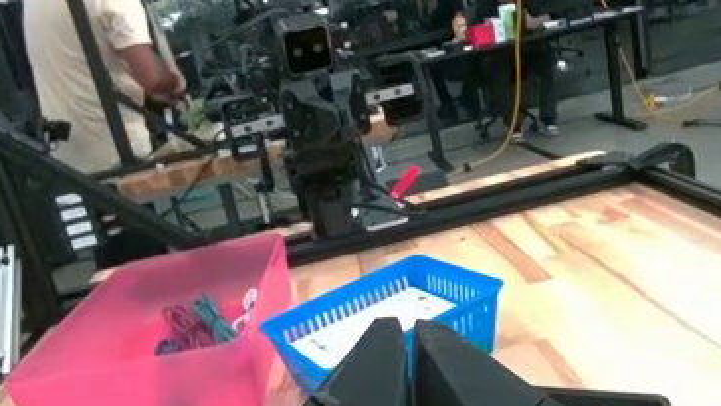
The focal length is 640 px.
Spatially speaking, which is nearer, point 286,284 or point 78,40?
point 286,284

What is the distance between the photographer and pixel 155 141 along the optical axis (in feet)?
6.870

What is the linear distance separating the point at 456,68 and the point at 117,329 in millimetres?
4195

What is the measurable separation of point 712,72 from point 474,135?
1.920m

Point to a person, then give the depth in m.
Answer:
(102, 26), 1.790 m

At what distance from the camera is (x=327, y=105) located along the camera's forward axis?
1.897 feet

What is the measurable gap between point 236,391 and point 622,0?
4.882 metres

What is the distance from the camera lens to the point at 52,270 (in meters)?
0.754

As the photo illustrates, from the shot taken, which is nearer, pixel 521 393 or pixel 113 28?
pixel 521 393

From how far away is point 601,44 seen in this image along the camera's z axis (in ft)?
15.975

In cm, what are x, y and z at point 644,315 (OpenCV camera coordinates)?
(21.2, 8.4, 47.7)

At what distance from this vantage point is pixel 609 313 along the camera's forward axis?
493 mm

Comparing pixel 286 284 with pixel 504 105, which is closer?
pixel 286 284

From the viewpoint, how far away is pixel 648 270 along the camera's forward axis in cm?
54.9

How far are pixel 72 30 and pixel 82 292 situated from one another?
4.100 feet

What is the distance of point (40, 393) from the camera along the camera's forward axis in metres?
0.460

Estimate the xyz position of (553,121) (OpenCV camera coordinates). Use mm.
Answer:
(1402, -586, 4738)

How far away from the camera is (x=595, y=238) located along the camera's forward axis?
0.642 metres
